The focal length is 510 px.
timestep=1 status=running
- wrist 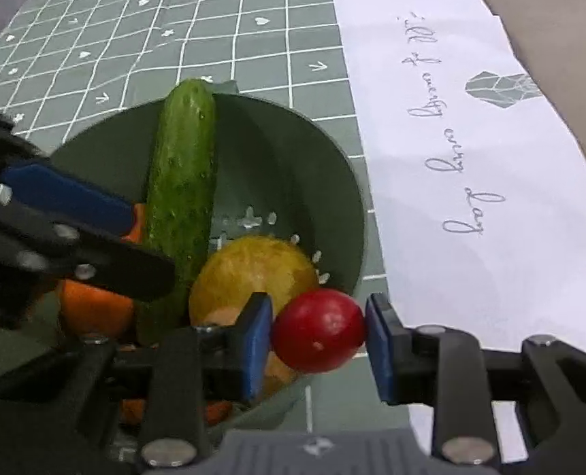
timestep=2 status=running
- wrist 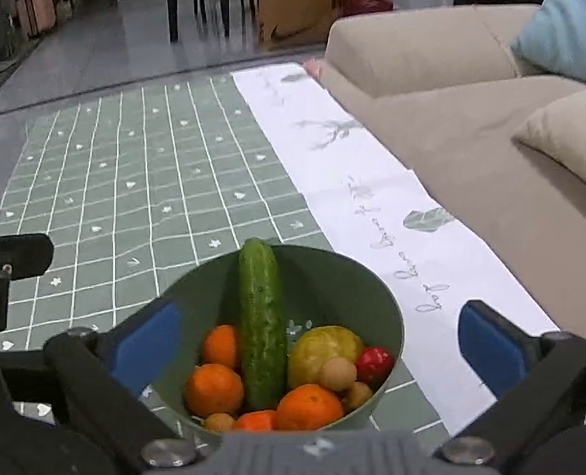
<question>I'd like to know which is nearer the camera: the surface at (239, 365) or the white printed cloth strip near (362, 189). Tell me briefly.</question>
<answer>The nearer one is the surface at (239, 365).</answer>
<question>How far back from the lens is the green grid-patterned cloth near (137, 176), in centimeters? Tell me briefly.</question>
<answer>The green grid-patterned cloth near (137, 176) sits about 73.4 centimetres away.</answer>
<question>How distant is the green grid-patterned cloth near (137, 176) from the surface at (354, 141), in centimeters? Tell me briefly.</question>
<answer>That's roughly 33.3 centimetres.</answer>
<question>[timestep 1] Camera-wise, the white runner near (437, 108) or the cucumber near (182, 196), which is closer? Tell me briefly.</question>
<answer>The cucumber is nearer.</answer>
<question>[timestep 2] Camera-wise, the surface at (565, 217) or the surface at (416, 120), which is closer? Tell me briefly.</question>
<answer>That would be the surface at (565, 217).</answer>
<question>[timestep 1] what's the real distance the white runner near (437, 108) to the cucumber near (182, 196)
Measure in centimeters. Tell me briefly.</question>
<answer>It's about 21.3 centimetres.</answer>
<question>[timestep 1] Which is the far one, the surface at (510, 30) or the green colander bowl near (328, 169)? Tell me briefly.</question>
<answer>It would be the surface at (510, 30).</answer>
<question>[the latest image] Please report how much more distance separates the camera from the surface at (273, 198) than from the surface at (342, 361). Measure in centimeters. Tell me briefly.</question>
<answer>I'd say 31.2 centimetres.</answer>
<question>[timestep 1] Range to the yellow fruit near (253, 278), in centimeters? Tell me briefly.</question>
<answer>Its depth is about 22.6 centimetres.</answer>
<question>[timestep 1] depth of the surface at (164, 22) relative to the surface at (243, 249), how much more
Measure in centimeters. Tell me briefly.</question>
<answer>It's 26.2 centimetres farther away.</answer>
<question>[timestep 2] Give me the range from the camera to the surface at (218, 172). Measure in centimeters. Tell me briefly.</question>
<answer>Roughly 72.2 centimetres from the viewpoint.</answer>
